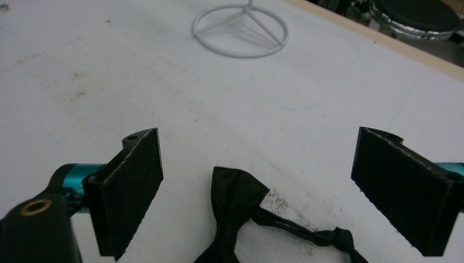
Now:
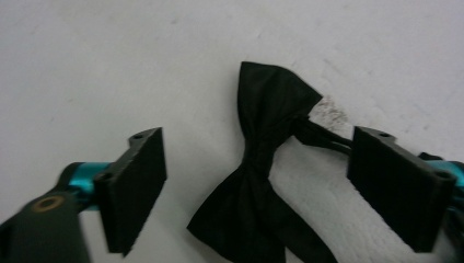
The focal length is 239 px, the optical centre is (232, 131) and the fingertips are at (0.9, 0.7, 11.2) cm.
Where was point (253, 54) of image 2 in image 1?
[222, 160]
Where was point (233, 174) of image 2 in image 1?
[208, 249]
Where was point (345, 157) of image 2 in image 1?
[288, 233]
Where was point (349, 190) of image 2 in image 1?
[294, 258]
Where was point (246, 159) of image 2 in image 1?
[218, 236]
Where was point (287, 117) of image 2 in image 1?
[245, 205]
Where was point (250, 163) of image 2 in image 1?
[220, 239]
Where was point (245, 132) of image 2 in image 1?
[216, 216]
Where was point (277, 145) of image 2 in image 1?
[239, 225]
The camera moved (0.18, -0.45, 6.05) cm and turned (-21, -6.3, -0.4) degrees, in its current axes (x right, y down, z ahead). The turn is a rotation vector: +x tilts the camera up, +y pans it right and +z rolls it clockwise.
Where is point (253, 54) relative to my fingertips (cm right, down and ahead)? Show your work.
In image 1: (222, 160)
Lens distortion: small
Without the rotation = (222, 160) rotated by (21, 6.3, 0.4) degrees = (249, 71)
Disparity in y = 71 − 54 = 17 px
Pixels from centre = 71 − 131 = -60 px
Depth = (focal length × move down − pixels from centre × move ahead) ÷ disparity = (239 × (-0.45) − (-60) × 6.05) ÷ 17 = (-107.55 − (-363)) ÷ 17 = 255.45 ÷ 17 = 15.0 cm
Right of the camera = (x − centre x) × depth ÷ focal length = (253 − 232) × 15.0 ÷ 239 = 1.3 cm
Down from the camera = (y − centre y) × depth ÷ focal length = (54 − 131) × 15.0 ÷ 239 = -4.8 cm
Offset = (right, down, depth) − fingertips = (1.3, -4.8, 15.0) − (0.9, 0.7, 11.2) = (0.4, -5.5, 3.8) cm
If I closed now, would that point be between the fingertips? no
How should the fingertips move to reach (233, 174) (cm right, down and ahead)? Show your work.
In image 1: (208, 249)
Lens distortion: small
Without the rotation = (208, 249) rotated by (21, 6.3, 0.4) degrees = (235, 153)
Disparity in y = 153 − 174 = -21 px
Pixels from centre = 153 − 131 = 22 px
Depth = (focal length × move down − pixels from centre × move ahead) ÷ disparity = (239 × (-0.45) − 22 × 6.05) ÷ (-21) = (-107.55 − 133.1) ÷ (-21) = -240.65 ÷ (-21) = 11.5 cm
Right of the camera = (x − centre x) × depth ÷ focal length = (233 − 232) × 11.5 ÷ 239 = 0.0 cm
Down from the camera = (y − centre y) × depth ÷ focal length = (174 − 131) × 11.5 ÷ 239 = 2.1 cm
Offset = (right, down, depth) − fingertips = (0.0, 2.1, 11.5) − (0.9, 0.7, 11.2) = (-0.9, 1.4, 0.3) cm
If I closed now, would that point be between the fingertips? maybe
